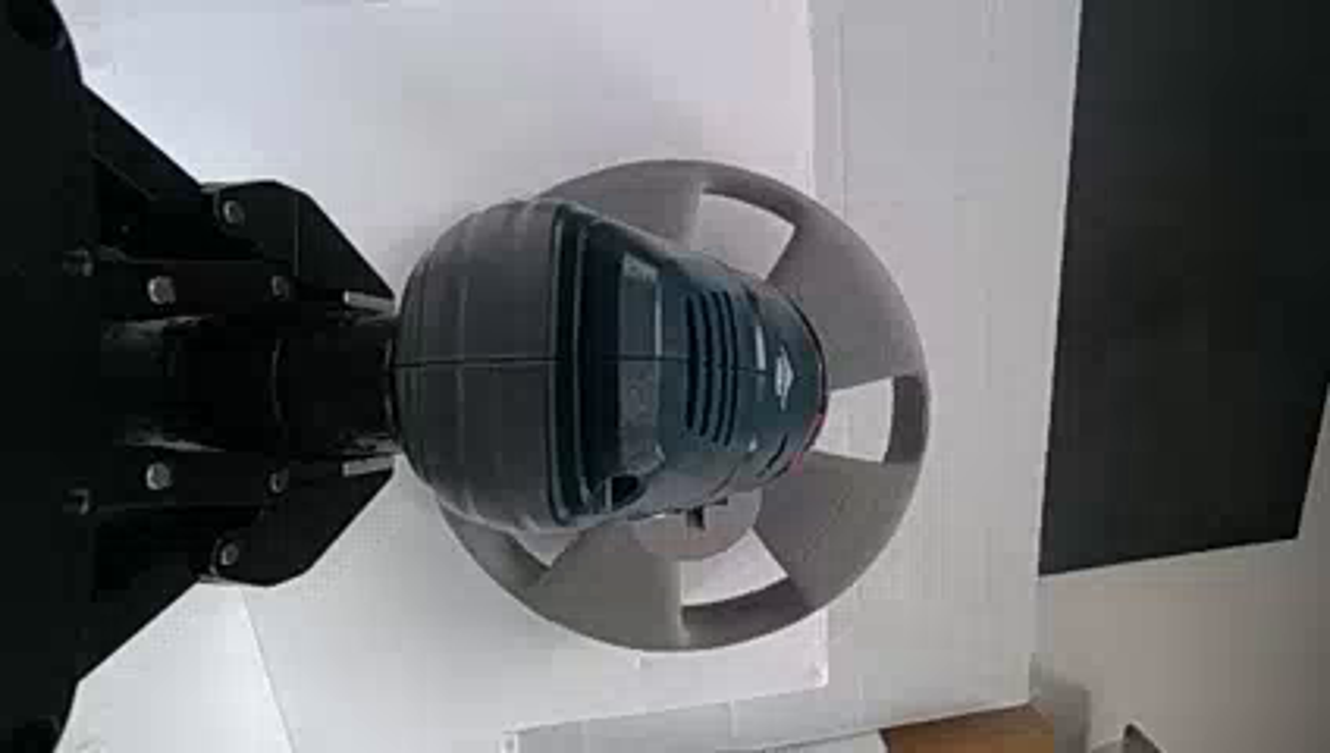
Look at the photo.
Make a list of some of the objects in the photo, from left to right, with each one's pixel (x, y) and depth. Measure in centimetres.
1. gray plastic wheel: [829, 519]; 38.5 cm
2. black panel: [1190, 378]; 121.4 cm

